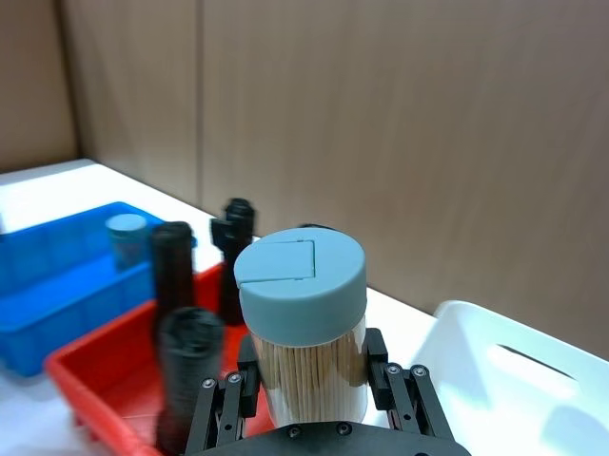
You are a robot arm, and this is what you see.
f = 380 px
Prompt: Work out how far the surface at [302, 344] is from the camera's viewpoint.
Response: Roughly 4.7 in.

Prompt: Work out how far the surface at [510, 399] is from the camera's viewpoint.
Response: Roughly 15.3 in.

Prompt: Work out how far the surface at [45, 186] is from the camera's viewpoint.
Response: Roughly 29.1 in.

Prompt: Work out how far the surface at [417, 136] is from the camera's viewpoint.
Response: Roughly 18.6 in.

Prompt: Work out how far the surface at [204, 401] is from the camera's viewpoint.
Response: Roughly 5.2 in.

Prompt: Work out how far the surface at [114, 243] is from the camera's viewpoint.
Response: Roughly 19.3 in.

